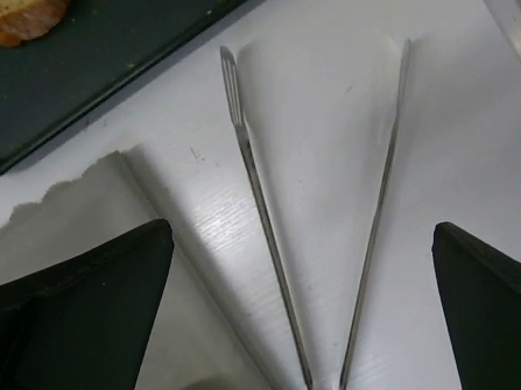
What is the depth gap between the gripper fingertips and the black tray at [142, 1], along the approach direction only? [millimeters]
Answer:
229
Side of the black tray at [142, 1] with respect to the end effector: left or right?
Answer:
left
